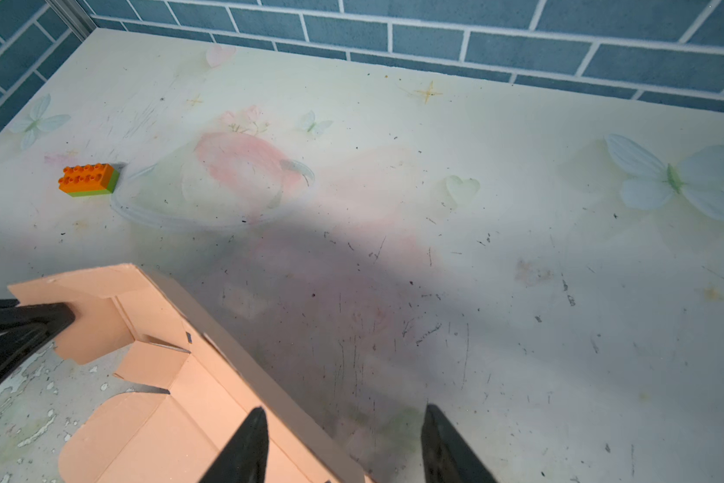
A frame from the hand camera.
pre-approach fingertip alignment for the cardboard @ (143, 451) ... 6.7 inches left; 6.8 inches down
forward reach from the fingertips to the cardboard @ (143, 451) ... 3.8 inches
